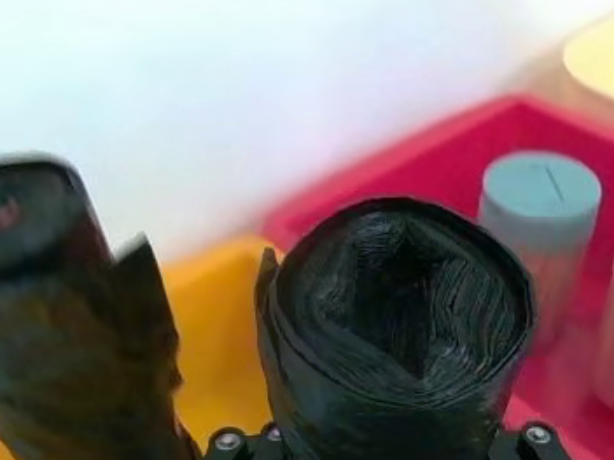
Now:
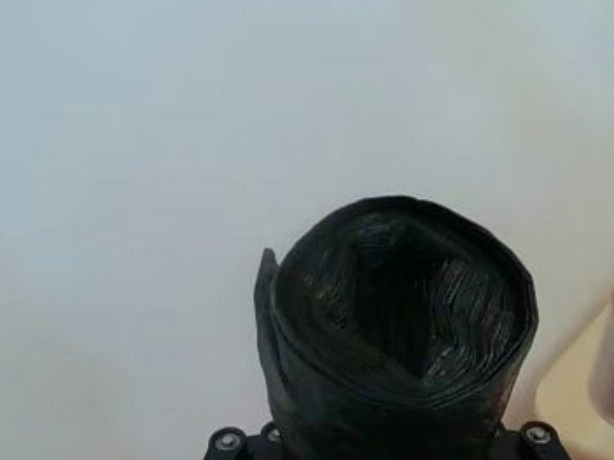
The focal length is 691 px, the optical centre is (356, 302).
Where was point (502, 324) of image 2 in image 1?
on the gripper
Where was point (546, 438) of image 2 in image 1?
on the gripper
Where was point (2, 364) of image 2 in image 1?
out of view
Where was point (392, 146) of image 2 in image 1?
out of view
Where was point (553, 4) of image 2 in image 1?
out of view
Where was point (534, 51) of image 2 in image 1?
out of view
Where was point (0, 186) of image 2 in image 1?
out of view
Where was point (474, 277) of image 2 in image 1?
on the gripper
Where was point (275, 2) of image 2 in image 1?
out of view
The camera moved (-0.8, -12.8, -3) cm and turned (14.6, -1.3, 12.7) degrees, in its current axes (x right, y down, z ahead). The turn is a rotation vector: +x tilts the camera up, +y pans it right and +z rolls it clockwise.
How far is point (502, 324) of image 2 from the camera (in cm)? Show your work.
Same point in image 1: it moves with the camera, so can't triangulate
Depth ≈ 11.3 cm
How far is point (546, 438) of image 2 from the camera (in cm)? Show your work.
Same point in image 1: it moves with the camera, so can't triangulate
Depth ≈ 15.1 cm
